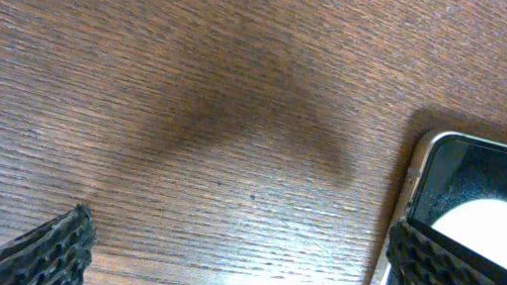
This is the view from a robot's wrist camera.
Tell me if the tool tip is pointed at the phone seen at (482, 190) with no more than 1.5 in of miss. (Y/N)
N
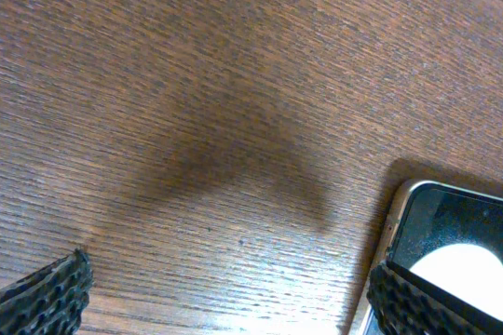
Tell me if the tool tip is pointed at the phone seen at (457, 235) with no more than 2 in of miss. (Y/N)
N
